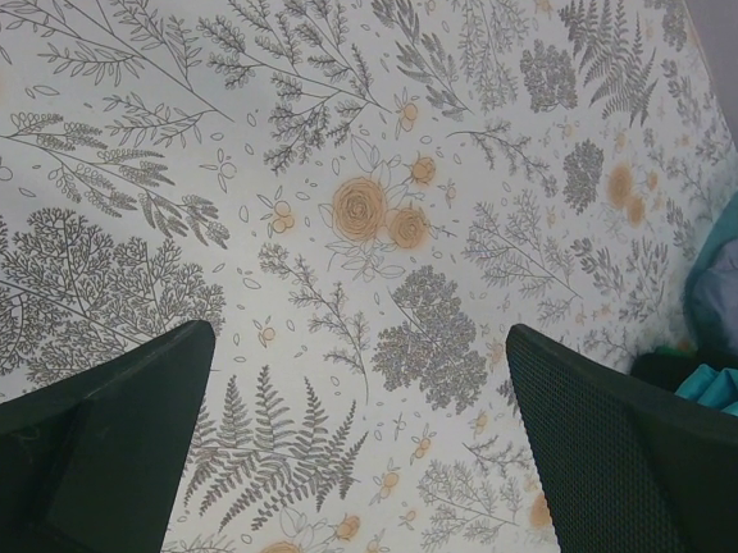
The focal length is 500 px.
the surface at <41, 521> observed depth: 7 centimetres
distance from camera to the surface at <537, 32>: 37 centimetres
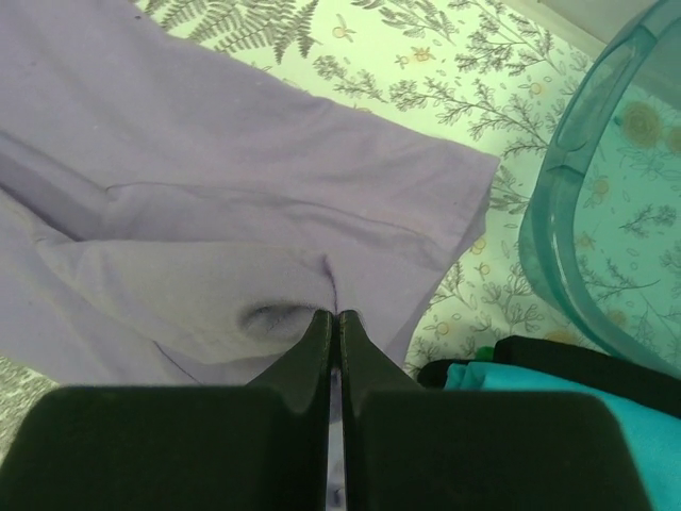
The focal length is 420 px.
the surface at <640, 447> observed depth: 21 centimetres
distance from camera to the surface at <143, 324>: 24 centimetres
